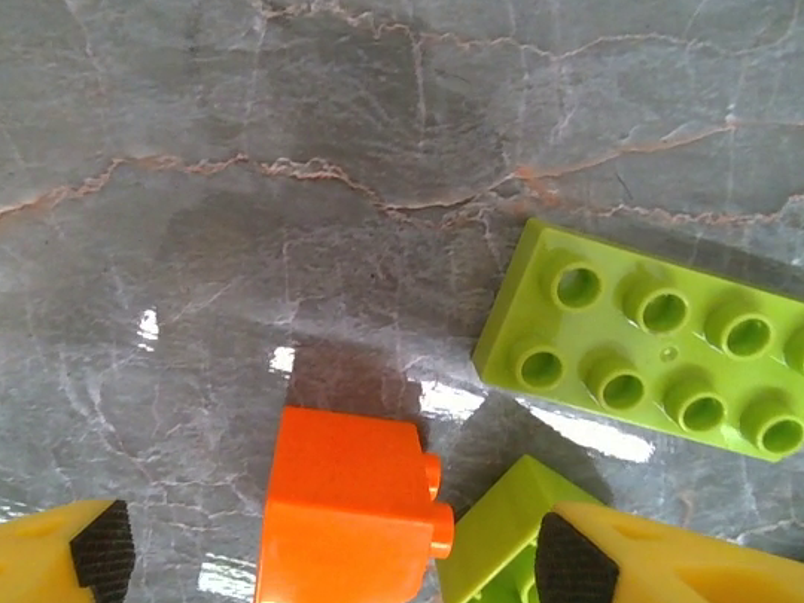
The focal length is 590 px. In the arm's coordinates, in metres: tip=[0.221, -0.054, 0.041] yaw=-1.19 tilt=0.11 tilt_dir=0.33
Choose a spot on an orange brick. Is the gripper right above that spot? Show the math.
Orange brick: pixel (341, 535)
Where the gripper would land: (333, 495)
Offset right in the picture ≈ 0.001 m
Offset up in the picture ≈ -0.006 m
Picture right, in the arm's axes = (cos(yaw), sin(yaw)) = (cos(-1.19), sin(-1.19)) = (0.372, -0.928)
Picture up, in the arm's axes = (-sin(yaw), cos(yaw)) = (0.928, 0.372)
Move = offset right × picture right + offset up × picture up = 0.001 × (0.372, -0.928) + (-0.006) × (0.928, 0.372) = (-0.005, -0.003) m
Target = tip + move = (0.221, -0.054) + (-0.005, -0.003) = (0.216, -0.057) m
Distance to move = √((-0.005)² + (-0.003)²) = 0.006 m
Lined up (within 0.02 m)? 0.006 < 0.02, so yes
